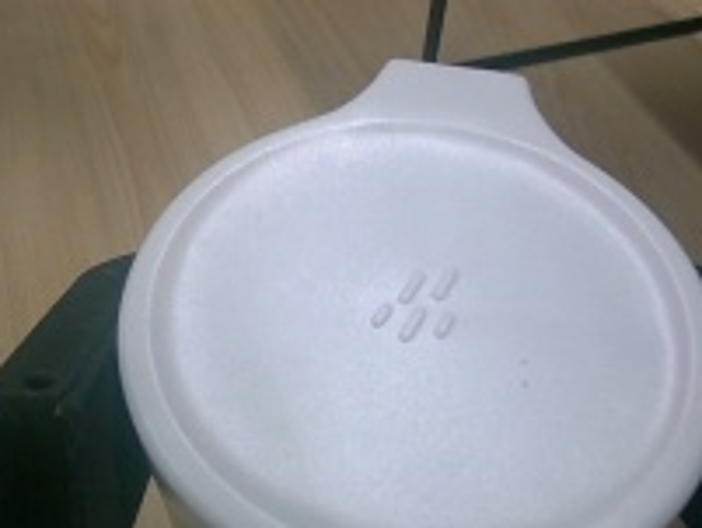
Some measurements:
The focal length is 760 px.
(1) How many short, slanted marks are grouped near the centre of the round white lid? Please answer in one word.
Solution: Five
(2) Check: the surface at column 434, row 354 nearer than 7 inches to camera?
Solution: Yes.
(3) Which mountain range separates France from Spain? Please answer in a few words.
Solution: The Pyrenees
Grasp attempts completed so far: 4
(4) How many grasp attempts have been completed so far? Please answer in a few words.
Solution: 4 grasp attempts
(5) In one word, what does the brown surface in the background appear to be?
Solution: Wood
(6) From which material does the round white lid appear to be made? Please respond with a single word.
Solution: Plastic
